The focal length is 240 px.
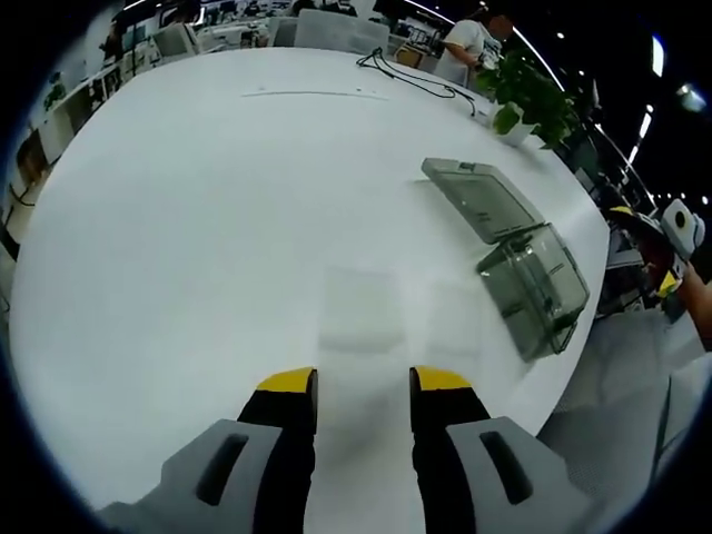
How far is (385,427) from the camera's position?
120 mm

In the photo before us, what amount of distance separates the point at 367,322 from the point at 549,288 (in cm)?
26.0

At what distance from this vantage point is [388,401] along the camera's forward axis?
0.130 metres

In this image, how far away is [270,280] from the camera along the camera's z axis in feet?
0.486

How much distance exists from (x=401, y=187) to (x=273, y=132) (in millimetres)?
164

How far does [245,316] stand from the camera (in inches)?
5.17

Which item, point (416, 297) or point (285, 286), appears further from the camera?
point (416, 297)

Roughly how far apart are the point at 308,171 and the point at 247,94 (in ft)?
0.811

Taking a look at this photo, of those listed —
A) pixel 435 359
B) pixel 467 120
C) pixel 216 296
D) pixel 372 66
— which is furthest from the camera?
pixel 372 66

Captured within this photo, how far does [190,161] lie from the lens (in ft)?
0.582

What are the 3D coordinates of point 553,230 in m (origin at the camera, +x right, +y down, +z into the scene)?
(0.259, -0.046, 0.236)

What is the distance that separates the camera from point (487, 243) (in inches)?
7.31

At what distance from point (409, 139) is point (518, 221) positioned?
0.194 metres

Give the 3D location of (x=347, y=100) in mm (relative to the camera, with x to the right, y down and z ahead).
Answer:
(-24, -285, 334)

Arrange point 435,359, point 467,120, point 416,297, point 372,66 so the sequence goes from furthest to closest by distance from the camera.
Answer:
1. point 372,66
2. point 467,120
3. point 416,297
4. point 435,359

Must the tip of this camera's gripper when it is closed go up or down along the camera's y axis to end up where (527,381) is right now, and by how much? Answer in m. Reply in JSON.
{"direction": "down", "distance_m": 0.053}

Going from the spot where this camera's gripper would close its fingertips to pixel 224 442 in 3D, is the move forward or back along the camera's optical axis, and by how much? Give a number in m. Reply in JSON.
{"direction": "back", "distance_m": 0.068}

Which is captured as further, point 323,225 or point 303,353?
point 323,225

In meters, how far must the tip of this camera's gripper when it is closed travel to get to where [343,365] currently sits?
0.024

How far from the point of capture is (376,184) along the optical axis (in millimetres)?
228

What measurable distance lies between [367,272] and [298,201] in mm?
83

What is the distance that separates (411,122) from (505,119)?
35.6 centimetres

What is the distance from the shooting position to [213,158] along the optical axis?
0.615 feet

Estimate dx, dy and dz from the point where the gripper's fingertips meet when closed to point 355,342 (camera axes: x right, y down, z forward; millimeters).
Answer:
(-7, -9, 29)

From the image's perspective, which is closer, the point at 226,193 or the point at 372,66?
the point at 226,193

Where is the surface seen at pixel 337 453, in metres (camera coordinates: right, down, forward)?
(-0.014, 0.111, 0.105)

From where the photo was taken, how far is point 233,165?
0.190m
